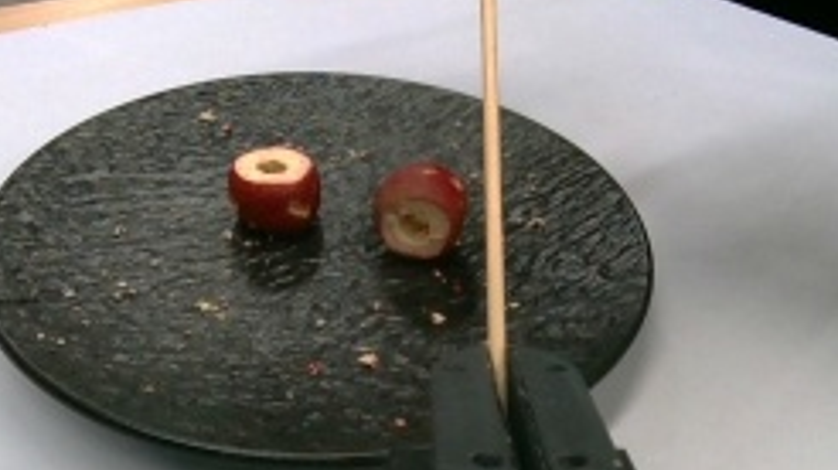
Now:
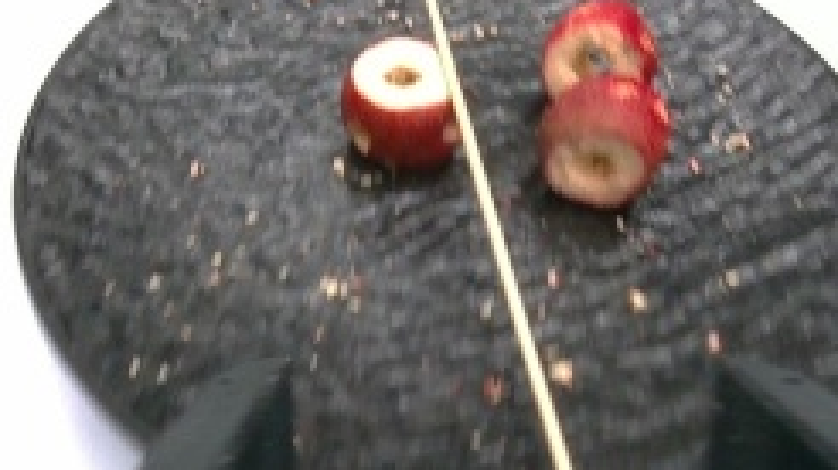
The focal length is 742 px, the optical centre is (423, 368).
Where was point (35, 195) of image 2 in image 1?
out of view
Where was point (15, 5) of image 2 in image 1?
[11, 138]
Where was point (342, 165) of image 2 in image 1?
[230, 233]
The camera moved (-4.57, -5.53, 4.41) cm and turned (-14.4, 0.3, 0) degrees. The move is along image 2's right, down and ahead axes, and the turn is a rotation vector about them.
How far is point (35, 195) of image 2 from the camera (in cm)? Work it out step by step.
Same point in image 1: out of view, so can't triangulate
Depth by eye ≈ 15.5 cm
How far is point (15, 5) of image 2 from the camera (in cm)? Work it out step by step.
Same point in image 1: (11, 138)
Lens distortion: small
Corrected for the turn = (11, 138) rotated by (14.4, -0.3, 0) degrees = (-45, -90)
Parallax in y = -90 - 5 = -95 px
Pixels from centre = -90 - 368 = -458 px
Depth = (focal length × move down - pixels from centre × move ahead) / parallax = (742 × (-5.53) - (-458) × 4.41) / (-95) = (-4103.26 - (-2019.78)) / (-95) = -2083.48 / (-95) = 21.9 cm
